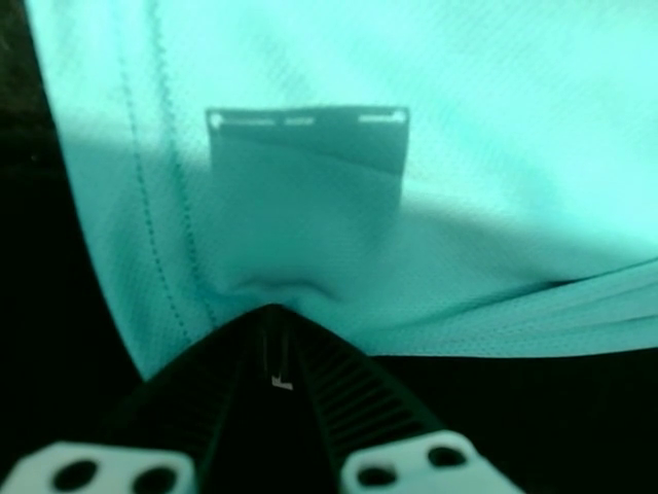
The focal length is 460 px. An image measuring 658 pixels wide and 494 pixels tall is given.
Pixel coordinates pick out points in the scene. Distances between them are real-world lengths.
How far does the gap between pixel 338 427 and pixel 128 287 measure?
0.213ft

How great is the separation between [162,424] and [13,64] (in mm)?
79

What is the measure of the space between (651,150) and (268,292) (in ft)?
0.342

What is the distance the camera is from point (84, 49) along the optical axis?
0.315 ft

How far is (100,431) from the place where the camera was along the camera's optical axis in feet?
0.256

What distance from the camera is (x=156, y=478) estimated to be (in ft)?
0.233

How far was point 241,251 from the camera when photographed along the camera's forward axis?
0.116m

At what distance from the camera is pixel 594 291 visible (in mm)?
129

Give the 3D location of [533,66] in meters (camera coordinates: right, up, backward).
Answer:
(0.047, 0.042, -0.107)

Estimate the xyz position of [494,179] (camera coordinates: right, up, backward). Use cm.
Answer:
(4.1, 1.7, -11.5)

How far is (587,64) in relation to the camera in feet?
0.356

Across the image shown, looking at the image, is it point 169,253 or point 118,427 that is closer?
point 118,427

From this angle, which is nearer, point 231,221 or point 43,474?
point 43,474

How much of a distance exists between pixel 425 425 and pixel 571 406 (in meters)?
0.086

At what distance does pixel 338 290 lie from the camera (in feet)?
0.408

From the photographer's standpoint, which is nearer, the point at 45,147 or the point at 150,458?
the point at 150,458

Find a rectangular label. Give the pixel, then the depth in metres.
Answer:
[308, 144], 0.108 metres

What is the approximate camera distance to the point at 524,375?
0.456ft
